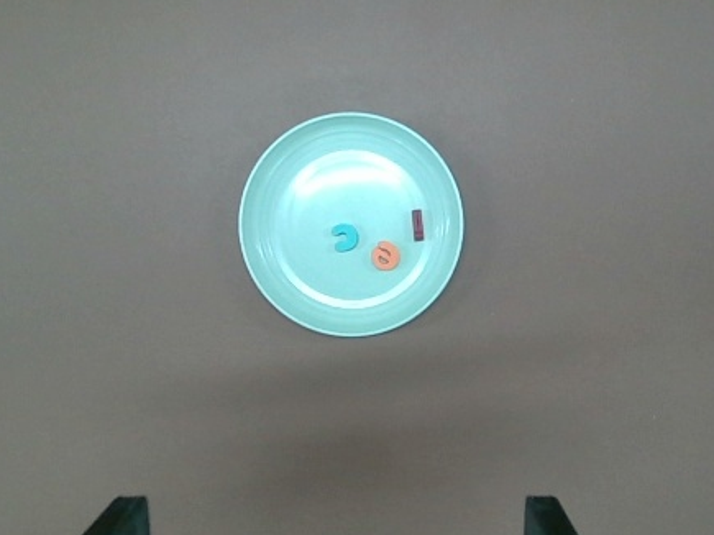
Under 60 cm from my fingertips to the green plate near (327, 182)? Yes
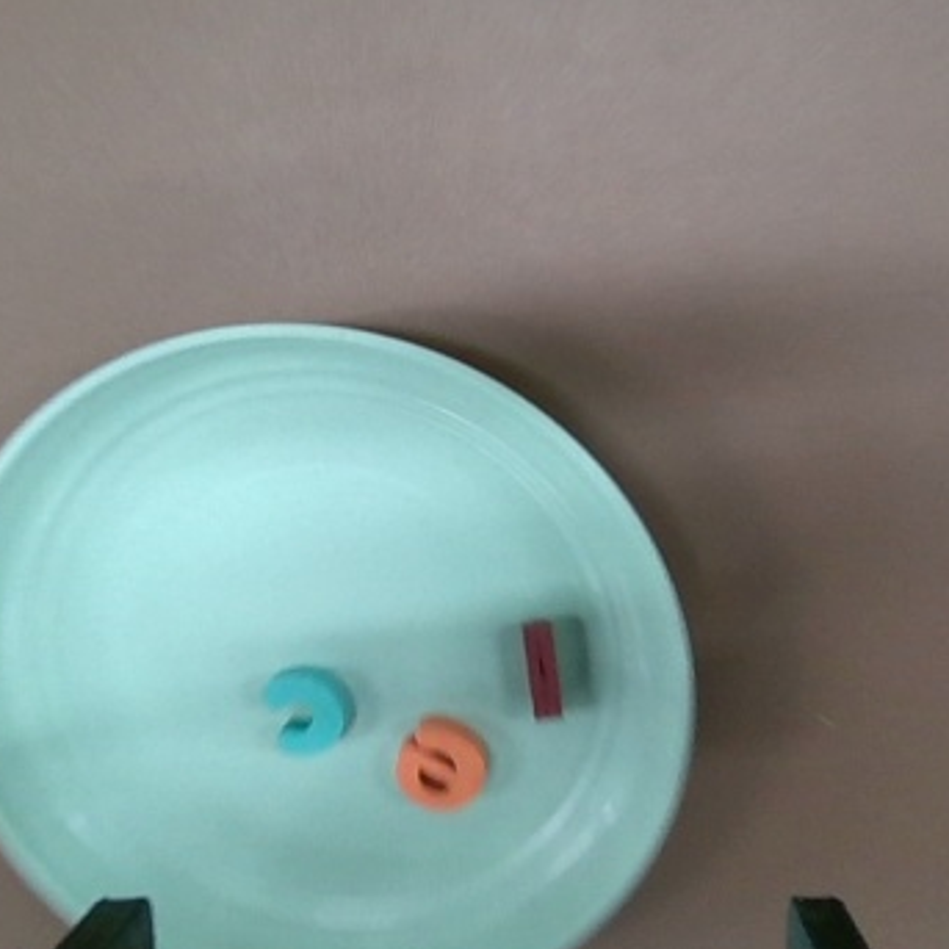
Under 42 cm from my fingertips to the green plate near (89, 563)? Yes
